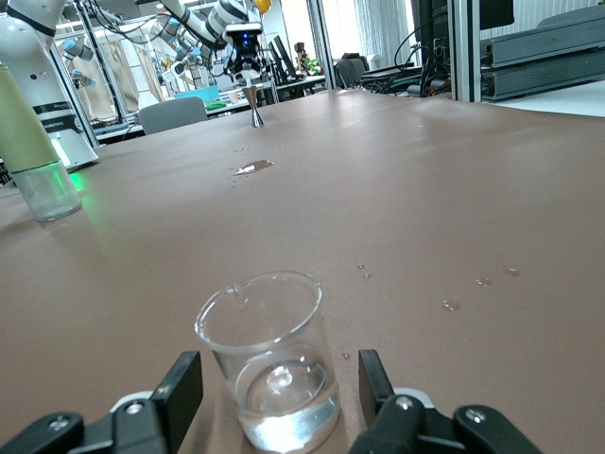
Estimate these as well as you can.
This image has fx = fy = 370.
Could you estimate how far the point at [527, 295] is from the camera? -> about 20.3 cm
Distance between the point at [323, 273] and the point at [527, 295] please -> about 12.9 cm
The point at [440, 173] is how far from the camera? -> about 41.2 cm
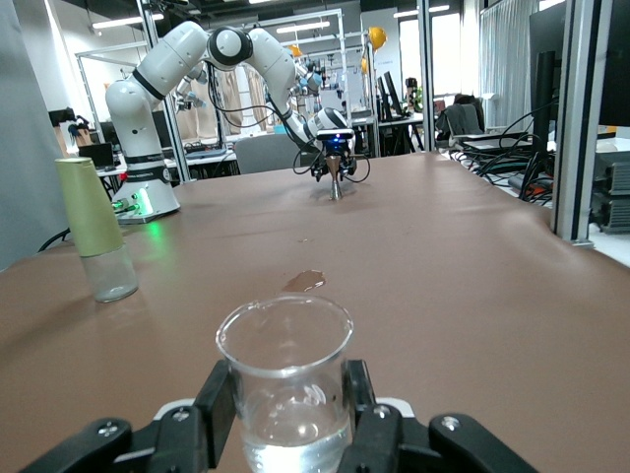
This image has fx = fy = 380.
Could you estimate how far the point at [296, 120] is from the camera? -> about 119.3 cm
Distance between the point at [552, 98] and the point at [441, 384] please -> about 101.8 cm
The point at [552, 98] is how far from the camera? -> about 104.7 cm
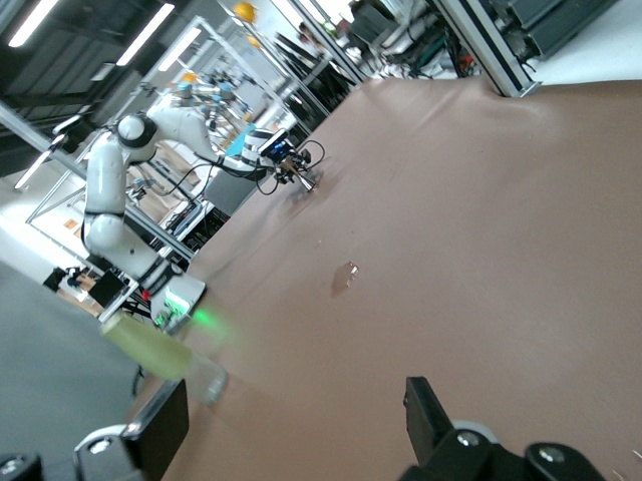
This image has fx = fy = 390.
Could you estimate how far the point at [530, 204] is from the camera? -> about 46.6 cm
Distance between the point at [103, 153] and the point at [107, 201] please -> about 13.7 cm
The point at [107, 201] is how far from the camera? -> about 110.5 cm
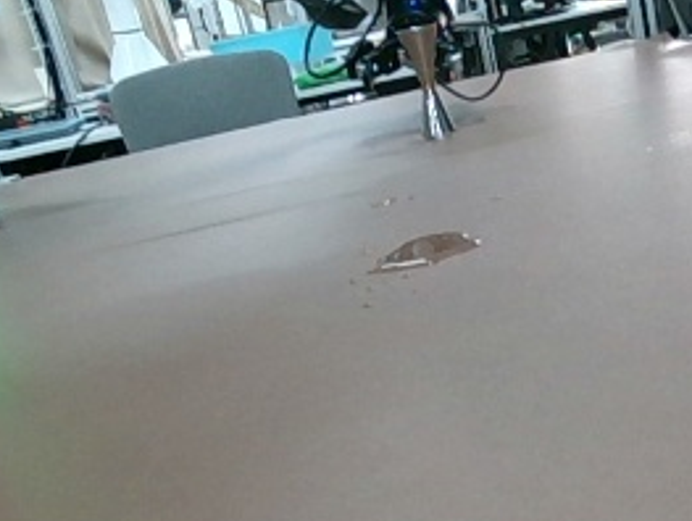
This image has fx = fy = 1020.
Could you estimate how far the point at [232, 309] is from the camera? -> about 62.2 cm
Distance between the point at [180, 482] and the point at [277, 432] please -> about 4.3 cm
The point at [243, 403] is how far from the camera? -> about 45.2 cm
